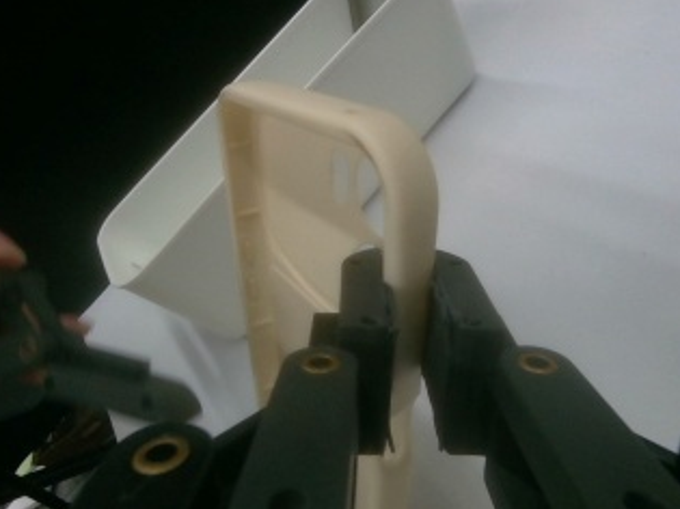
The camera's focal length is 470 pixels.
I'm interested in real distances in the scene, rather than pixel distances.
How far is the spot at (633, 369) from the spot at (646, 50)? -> 0.194 meters
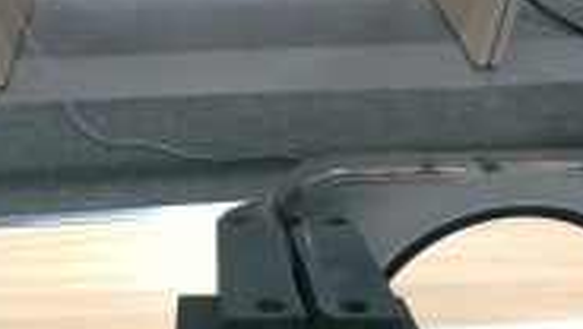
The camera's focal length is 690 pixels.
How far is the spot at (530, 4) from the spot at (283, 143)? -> 0.949 meters
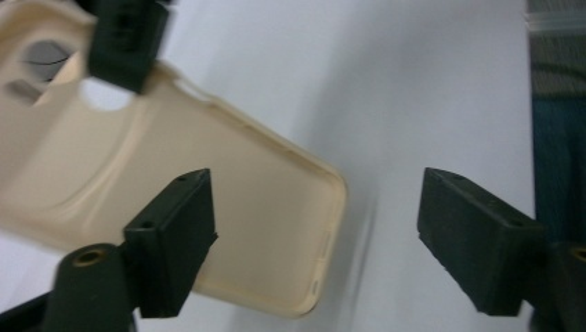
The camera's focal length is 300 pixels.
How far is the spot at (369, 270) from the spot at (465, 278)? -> 0.114 meters
